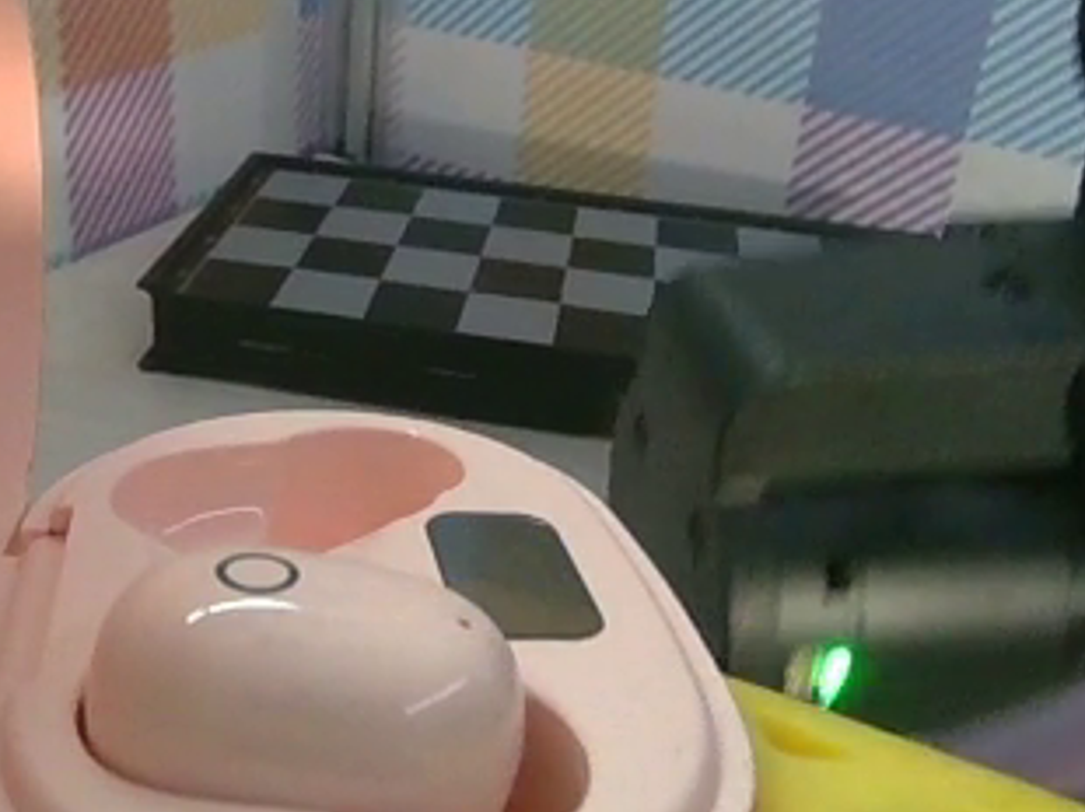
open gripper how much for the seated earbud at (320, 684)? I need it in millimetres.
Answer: 12 mm
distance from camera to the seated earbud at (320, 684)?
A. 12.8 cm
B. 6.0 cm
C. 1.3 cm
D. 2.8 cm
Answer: B
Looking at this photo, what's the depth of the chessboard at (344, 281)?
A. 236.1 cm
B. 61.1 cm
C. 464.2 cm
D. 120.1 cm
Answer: B
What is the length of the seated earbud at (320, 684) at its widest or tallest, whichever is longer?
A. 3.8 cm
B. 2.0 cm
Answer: B
